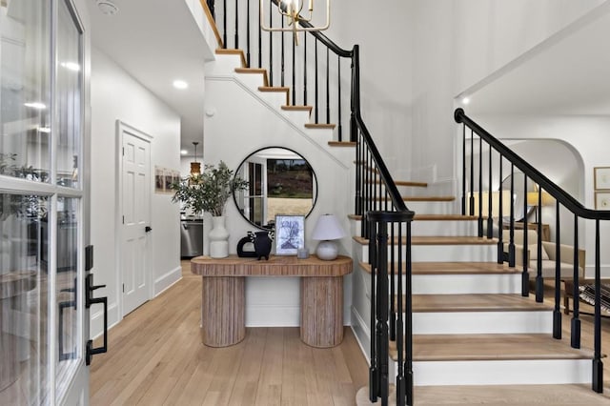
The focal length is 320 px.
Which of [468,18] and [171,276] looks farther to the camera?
[171,276]

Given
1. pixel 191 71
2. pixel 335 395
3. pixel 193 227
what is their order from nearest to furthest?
pixel 335 395
pixel 191 71
pixel 193 227

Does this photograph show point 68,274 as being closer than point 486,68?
Yes

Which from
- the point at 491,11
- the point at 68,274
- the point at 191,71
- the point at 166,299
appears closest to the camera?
the point at 68,274

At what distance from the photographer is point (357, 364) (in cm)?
242

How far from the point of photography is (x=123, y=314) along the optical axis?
3.35 meters

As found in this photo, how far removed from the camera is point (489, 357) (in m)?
1.82

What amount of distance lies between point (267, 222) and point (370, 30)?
3.01 metres

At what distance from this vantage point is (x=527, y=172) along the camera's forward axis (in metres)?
2.32

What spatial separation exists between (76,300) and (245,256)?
6.01 feet

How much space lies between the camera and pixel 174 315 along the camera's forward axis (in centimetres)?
345

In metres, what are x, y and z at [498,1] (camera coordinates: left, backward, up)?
(-1.62, -2.65, 1.69)

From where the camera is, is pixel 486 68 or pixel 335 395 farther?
pixel 486 68

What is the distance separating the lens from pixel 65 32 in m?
1.02

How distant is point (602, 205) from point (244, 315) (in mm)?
5681

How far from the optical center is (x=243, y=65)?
3170 millimetres

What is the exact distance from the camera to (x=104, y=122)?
305 cm

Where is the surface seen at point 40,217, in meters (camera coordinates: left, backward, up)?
(0.70, -0.84, -0.04)

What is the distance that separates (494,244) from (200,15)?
308 centimetres

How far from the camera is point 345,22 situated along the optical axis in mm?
4242

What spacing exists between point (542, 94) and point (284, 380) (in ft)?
12.3

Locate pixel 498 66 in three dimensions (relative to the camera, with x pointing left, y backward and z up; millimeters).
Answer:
(-1618, -2648, 1147)

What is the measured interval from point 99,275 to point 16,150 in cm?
268
